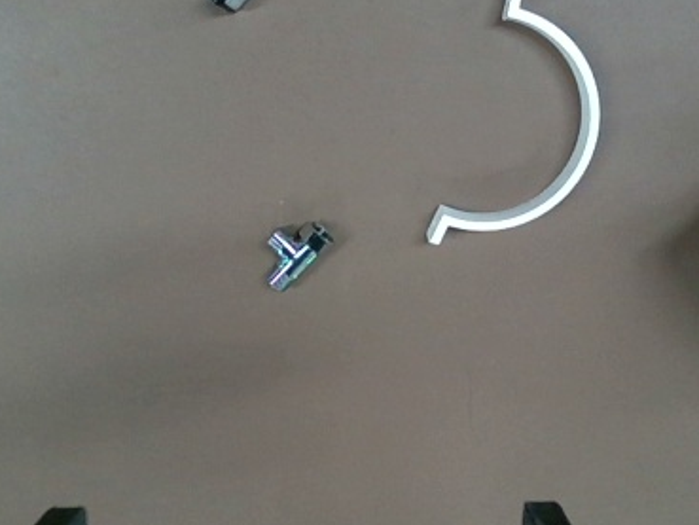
**Question:** Please report the distance between the lens and the surface at (662, 82).
**Answer:** From the lens, the surface at (662, 82) is about 20.7 inches away.

**Question:** Can you tell how far the surface at (360, 368) is from the camera?
**Answer:** The camera sees the surface at (360, 368) at a depth of 23.2 inches.

**Question:** How far is the surface at (607, 42) from me, looking through this camera?
**Answer:** The surface at (607, 42) lies at roughly 20.4 inches from the camera.

**Question:** Now find how far the surface at (294, 249) is from the surface at (161, 442).
**Answer:** distance from the surface at (161, 442) to the surface at (294, 249) is roughly 8.1 inches

**Question:** What's the range from the camera to the surface at (309, 271)?
**Answer:** From the viewpoint of this photo, the surface at (309, 271) is 22.5 inches away.

**Question:** How far away from the viewer does the surface at (294, 249) sit?
**Answer:** The range from the camera to the surface at (294, 249) is 21.7 inches.

**Question:** Tell me the distance between the camera and the surface at (161, 442).
**Answer:** The camera is separated from the surface at (161, 442) by 24.1 inches.

